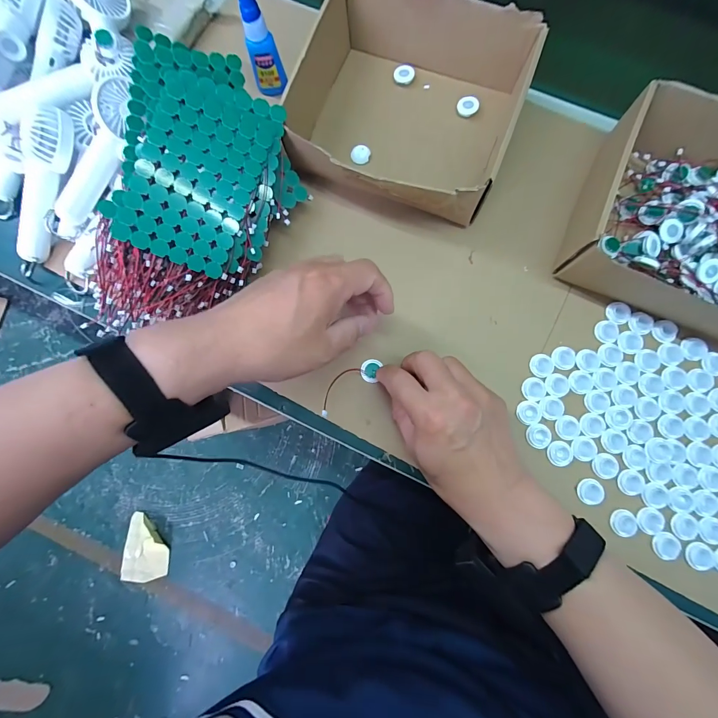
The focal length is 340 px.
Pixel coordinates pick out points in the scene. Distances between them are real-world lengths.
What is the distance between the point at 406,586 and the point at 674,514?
0.278m

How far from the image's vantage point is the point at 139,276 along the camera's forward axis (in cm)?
29.5

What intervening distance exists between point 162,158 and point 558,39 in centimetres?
63.4

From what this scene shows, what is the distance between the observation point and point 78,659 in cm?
96.1

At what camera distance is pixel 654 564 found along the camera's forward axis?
31.4 cm

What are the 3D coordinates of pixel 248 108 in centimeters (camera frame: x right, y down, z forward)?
(-9.8, -22.1, 30.2)

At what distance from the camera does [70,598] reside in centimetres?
98.1

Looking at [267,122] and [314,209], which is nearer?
[267,122]

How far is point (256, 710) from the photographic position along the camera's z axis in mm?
241

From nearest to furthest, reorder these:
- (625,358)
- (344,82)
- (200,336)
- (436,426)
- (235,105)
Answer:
1. (200,336)
2. (436,426)
3. (235,105)
4. (625,358)
5. (344,82)

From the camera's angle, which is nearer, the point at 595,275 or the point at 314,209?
the point at 595,275

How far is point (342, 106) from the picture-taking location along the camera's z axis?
1.263ft

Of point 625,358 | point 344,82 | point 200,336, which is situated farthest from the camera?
point 344,82

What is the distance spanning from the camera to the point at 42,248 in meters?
0.357

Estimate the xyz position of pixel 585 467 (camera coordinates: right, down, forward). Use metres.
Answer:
(0.212, 0.101, 0.320)

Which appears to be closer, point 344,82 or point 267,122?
point 267,122

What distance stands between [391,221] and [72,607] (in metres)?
1.345

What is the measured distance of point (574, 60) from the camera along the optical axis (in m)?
0.539

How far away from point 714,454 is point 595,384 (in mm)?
119

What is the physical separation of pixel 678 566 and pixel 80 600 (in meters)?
1.364

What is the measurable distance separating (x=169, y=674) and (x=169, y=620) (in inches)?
5.08

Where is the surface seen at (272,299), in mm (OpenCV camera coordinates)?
(-59, -40, 232)

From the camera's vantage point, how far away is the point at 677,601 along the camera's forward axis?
0.302 meters
